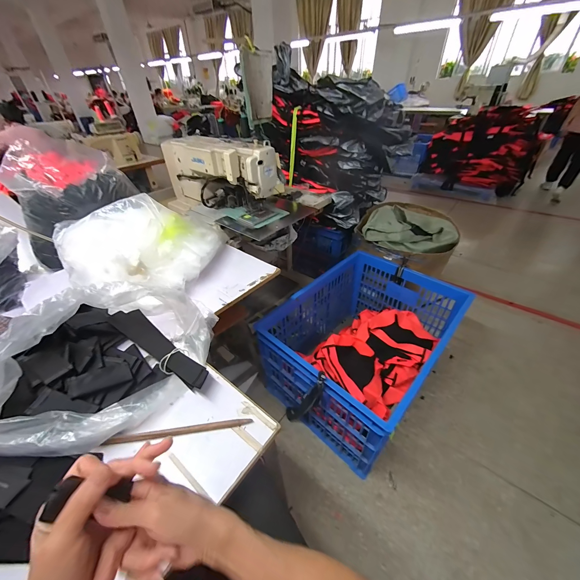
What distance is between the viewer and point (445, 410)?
1.191m

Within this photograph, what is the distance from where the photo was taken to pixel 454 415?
116.9cm

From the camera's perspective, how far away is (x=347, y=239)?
172.5cm

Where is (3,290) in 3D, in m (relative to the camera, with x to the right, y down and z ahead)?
(-0.851, 0.002, 0.760)

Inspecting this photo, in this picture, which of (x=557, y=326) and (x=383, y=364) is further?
(x=557, y=326)

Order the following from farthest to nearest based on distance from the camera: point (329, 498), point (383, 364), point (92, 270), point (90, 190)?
point (383, 364), point (329, 498), point (90, 190), point (92, 270)

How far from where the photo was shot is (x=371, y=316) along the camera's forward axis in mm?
1412

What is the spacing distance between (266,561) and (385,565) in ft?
3.026

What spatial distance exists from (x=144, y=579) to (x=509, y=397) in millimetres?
1614

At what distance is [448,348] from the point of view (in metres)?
1.418

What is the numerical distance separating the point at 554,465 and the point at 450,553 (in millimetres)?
583

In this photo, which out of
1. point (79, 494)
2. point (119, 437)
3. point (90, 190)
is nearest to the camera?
point (79, 494)

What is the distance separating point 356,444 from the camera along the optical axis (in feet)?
3.251

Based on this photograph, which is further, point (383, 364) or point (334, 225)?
point (334, 225)

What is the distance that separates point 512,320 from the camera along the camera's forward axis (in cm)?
162.9

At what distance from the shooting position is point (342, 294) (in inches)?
60.07

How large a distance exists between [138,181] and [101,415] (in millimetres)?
2454

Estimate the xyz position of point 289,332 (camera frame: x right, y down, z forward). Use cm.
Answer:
(-0.4, 21.0, 125.8)

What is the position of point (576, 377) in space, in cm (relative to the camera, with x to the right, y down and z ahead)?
(143.7, 43.8, 128.3)

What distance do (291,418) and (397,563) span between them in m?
0.584

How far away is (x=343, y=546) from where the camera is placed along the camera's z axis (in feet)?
2.975

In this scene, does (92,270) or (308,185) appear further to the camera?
(308,185)

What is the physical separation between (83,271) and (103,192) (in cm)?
34.1
